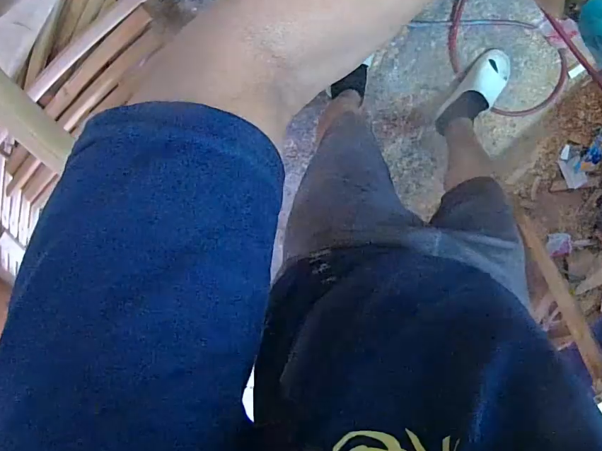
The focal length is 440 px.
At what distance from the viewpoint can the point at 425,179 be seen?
4.161 feet

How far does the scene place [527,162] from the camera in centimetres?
119.0

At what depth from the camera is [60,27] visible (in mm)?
925

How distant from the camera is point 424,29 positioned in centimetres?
97.2

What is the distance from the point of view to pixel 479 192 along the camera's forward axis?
2.529 feet

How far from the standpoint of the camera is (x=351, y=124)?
2.184 feet

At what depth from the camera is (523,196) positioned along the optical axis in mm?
1267

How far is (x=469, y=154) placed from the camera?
86.7 cm
